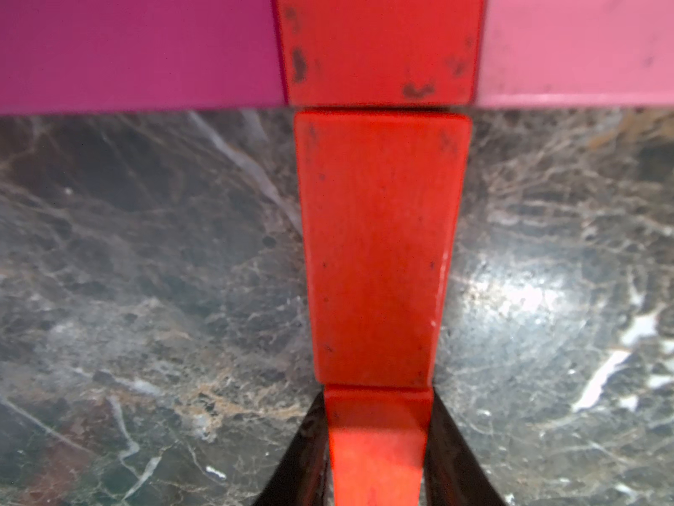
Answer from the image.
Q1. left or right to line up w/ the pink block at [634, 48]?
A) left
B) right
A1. B) right

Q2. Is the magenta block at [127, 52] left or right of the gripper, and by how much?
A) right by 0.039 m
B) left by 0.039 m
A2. B) left by 0.039 m

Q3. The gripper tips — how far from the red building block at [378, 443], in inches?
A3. 0.6 in

